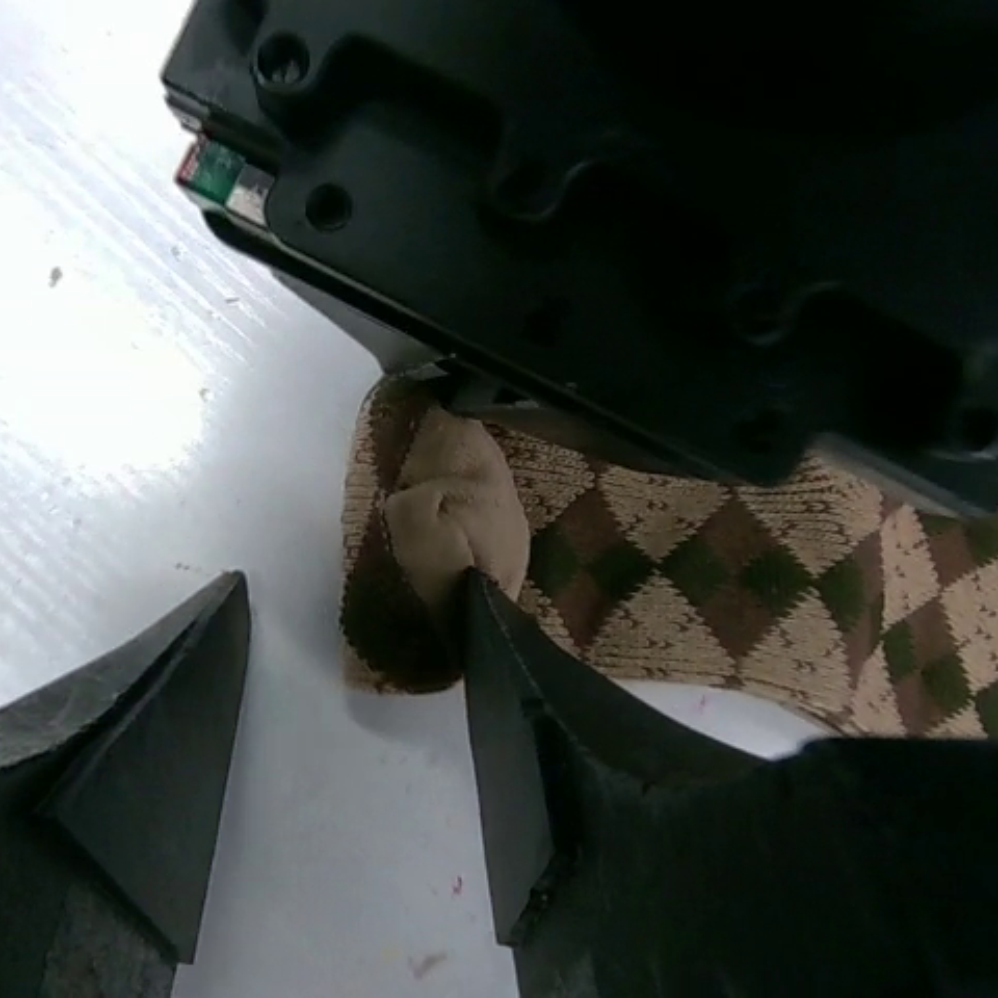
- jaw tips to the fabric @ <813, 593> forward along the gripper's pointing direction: 0.01 metres
